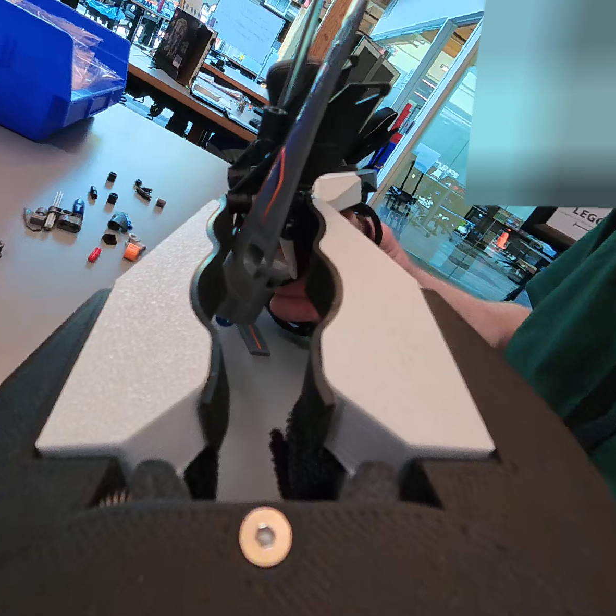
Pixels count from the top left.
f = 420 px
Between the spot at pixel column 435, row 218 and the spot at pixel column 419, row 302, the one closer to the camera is the spot at pixel column 419, row 302.
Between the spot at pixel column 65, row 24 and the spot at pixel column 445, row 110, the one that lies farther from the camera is the spot at pixel column 445, row 110.
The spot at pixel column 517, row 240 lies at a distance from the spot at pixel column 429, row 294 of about 202.8 in.
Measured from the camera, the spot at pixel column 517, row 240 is 184.5 in away.
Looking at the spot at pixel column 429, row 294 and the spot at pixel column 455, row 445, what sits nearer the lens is the spot at pixel column 455, row 445.
